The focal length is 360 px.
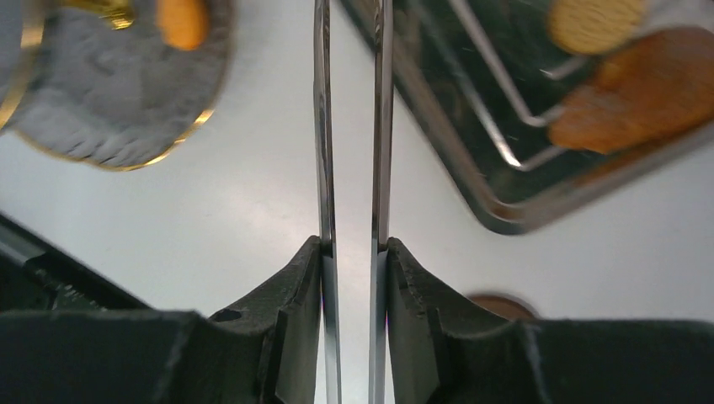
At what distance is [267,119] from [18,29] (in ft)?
0.699

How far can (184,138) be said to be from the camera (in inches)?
11.10

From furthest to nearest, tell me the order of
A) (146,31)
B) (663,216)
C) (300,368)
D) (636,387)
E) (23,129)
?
(23,129) → (146,31) → (663,216) → (300,368) → (636,387)

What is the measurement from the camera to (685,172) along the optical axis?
23.6 centimetres

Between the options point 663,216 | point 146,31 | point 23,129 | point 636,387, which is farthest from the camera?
point 23,129

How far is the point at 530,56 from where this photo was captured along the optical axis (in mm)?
235

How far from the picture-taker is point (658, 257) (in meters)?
0.252

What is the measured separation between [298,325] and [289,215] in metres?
0.232

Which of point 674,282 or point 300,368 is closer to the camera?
point 300,368

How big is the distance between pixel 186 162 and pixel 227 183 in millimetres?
40

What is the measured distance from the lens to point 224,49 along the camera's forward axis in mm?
272

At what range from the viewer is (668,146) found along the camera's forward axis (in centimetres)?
22.7

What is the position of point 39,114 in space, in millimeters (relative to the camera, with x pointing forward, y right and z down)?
(301, -268, -74)

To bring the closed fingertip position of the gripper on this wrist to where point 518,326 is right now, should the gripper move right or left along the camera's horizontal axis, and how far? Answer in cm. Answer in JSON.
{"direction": "right", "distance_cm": 1.6}

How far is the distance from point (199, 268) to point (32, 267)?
18.7cm

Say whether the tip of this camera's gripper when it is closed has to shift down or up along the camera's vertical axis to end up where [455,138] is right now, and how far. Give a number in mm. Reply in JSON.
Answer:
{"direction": "up", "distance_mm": 62}

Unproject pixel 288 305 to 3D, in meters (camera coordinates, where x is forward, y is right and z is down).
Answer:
(0.079, -0.016, 0.023)

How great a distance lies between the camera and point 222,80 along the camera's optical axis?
0.279 meters

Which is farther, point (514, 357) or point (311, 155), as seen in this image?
point (311, 155)

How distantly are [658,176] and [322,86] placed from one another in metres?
0.235

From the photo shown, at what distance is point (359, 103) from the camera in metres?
0.264

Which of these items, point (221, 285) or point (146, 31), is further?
point (221, 285)

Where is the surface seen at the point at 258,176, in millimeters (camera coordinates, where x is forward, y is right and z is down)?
(295, -82, -21)

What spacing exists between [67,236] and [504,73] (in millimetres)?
414

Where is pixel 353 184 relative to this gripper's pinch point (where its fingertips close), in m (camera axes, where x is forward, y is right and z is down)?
(0.132, -0.004, -0.030)

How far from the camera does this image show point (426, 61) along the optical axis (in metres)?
0.248

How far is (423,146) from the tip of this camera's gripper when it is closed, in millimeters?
136
